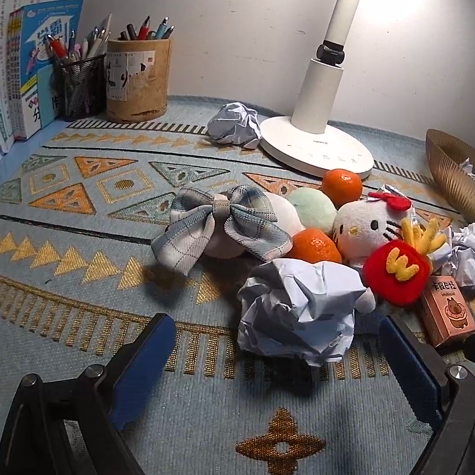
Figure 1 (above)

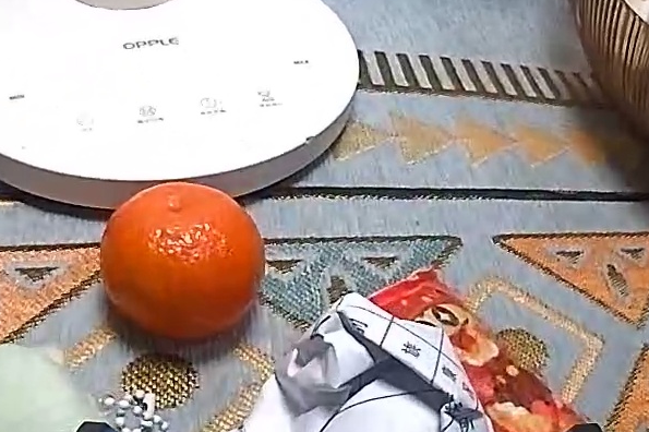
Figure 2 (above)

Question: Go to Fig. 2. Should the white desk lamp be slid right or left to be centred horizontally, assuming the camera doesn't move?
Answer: Right.

